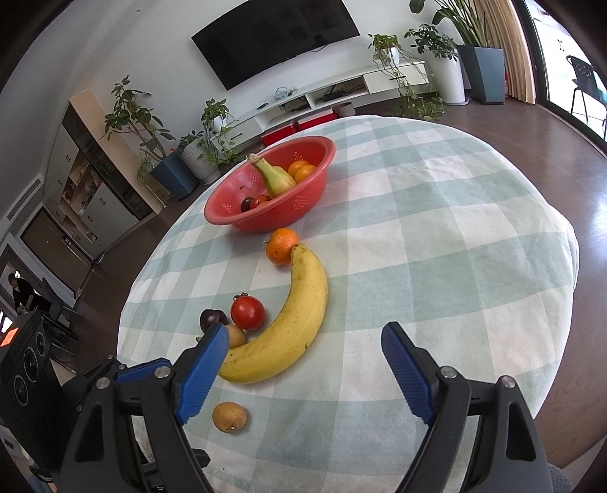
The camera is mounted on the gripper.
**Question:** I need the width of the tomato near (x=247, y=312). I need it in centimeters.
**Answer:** approximately 3.2 cm

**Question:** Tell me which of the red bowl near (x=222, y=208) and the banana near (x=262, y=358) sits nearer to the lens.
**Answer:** the banana

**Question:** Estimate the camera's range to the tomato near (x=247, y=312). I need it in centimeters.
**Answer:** approximately 19.1 cm

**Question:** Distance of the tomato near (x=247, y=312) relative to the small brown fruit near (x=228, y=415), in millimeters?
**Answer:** approximately 88 mm

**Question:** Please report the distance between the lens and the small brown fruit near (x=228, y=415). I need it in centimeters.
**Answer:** approximately 13.8 cm

